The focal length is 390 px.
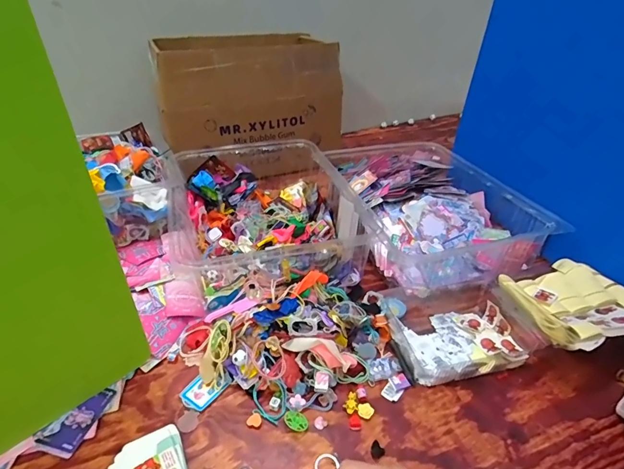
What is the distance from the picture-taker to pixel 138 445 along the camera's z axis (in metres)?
0.478

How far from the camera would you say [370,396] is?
0.543 m

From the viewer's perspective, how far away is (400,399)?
0.548 metres

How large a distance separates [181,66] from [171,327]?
2.048 feet

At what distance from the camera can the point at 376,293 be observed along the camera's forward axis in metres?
0.705

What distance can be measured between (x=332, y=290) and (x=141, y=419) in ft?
1.125

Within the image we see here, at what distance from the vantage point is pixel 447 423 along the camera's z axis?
518 mm

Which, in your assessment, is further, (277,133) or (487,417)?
(277,133)

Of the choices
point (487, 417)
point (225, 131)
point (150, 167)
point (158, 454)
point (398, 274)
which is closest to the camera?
point (158, 454)

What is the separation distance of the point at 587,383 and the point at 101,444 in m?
0.682

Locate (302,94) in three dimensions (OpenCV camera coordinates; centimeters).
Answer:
(-2.6, -38.5, 106.6)

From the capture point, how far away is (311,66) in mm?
1045

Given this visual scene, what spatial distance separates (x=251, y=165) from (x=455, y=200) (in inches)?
21.78

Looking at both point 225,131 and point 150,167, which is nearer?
point 150,167

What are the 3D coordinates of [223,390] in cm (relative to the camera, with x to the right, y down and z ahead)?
(-12.6, 22.3, 55.3)

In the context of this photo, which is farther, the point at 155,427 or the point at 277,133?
the point at 277,133

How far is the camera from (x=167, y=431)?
490mm

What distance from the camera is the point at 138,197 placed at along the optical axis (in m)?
0.775

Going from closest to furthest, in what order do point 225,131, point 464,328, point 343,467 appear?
point 343,467
point 464,328
point 225,131

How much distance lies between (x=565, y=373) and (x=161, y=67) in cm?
99.9

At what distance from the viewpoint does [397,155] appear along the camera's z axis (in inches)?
39.49

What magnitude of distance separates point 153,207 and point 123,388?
1.224 feet

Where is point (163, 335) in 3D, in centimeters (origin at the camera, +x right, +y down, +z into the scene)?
(-23.7, 16.1, 61.6)
